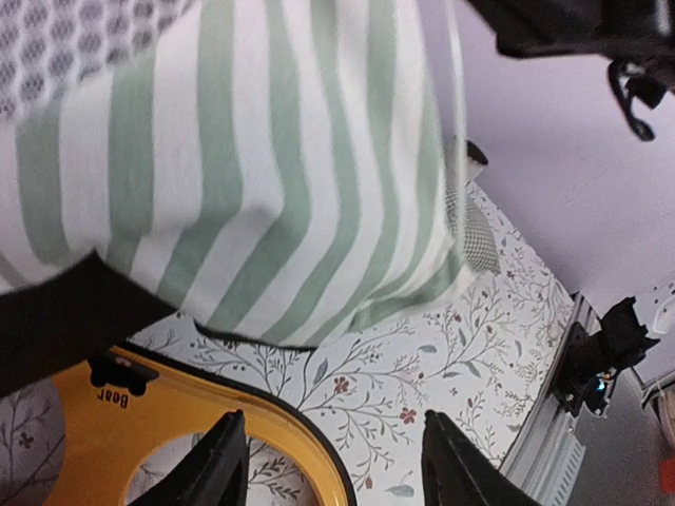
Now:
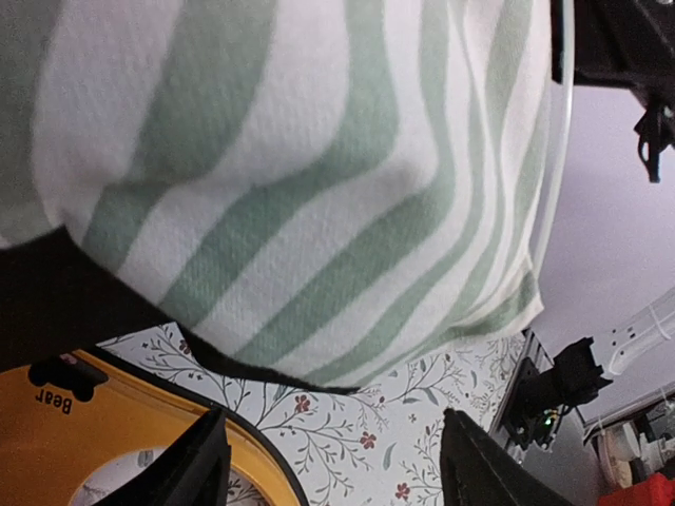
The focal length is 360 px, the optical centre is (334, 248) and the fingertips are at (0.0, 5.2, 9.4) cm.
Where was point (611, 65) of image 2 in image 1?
[537, 39]
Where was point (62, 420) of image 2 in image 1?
[120, 413]
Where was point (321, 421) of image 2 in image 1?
[360, 399]
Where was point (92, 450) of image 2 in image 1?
[147, 437]
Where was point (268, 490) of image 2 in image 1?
[307, 467]
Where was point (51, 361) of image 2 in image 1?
[107, 363]
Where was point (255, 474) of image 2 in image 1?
[296, 453]
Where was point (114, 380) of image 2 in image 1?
[164, 376]
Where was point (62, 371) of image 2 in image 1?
[119, 372]
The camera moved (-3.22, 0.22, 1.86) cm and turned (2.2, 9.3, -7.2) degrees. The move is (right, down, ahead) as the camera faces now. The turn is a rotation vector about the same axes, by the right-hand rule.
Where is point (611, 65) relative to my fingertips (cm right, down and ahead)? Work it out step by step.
Same point in image 1: (537, 39)
Lens distortion: too large to triangulate
Depth ≈ 9.8 cm
Right of the camera ≈ 10.7 cm
Down from the camera ≈ -7.1 cm
Offset = (right, down, depth) - fingertips = (10.7, -7.1, 9.8) - (0.0, 5.2, 9.4) = (10.7, -12.3, 0.4) cm
Would the fingertips close on that exact spot? no
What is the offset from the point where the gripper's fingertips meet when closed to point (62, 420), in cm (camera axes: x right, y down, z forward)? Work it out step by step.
Same point in image 1: (120, 413)
Lens distortion: too large to triangulate
Depth ≈ 12.9 cm
Right of the camera ≈ -13.5 cm
Down from the camera ≈ 8.5 cm
Offset = (right, down, depth) - fingertips = (-13.5, 8.5, 12.9) - (0.0, 5.2, 9.4) = (-13.5, 3.3, 3.5) cm
Would the fingertips close on that exact spot? no
